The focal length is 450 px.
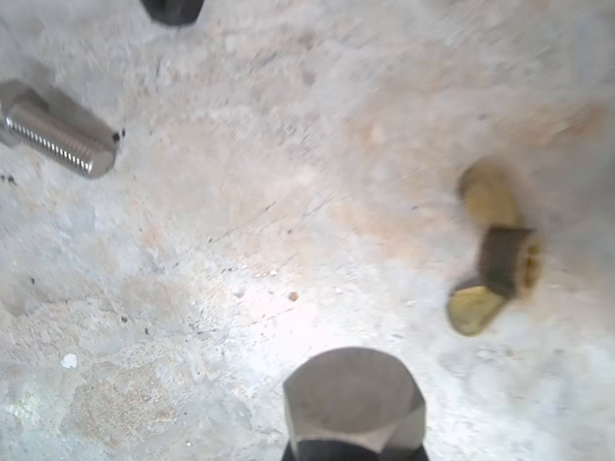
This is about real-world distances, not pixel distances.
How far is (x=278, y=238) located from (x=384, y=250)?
0.144 ft

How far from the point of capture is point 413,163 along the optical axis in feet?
0.538

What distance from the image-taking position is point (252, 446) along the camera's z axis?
0.681 ft

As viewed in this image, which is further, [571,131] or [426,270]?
[426,270]

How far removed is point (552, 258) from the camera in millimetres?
153

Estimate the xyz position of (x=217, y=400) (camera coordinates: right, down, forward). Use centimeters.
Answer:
(-3.7, 6.8, 21.0)

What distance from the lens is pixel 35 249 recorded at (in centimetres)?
23.0

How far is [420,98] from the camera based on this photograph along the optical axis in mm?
159

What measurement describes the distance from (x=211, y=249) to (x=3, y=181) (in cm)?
11.0

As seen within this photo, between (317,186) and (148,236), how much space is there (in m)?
0.081

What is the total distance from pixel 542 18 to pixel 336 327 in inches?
5.19

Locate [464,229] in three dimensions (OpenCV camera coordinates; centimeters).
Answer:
(5.8, 0.0, 16.2)

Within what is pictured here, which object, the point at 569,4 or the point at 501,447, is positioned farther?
the point at 501,447

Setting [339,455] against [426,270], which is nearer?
[339,455]

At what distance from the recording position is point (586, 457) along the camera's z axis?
0.161m

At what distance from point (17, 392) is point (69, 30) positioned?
16.6cm

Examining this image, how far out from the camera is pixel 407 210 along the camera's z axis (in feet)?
0.551

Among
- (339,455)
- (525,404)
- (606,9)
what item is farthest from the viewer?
(525,404)

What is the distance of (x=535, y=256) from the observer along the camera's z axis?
0.143 m

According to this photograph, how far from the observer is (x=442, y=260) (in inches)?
6.56

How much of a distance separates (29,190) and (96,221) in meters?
0.038

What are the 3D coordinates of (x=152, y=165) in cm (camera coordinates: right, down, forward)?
(-6.6, -2.7, 20.2)

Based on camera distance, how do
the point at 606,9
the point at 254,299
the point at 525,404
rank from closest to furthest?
the point at 606,9, the point at 525,404, the point at 254,299
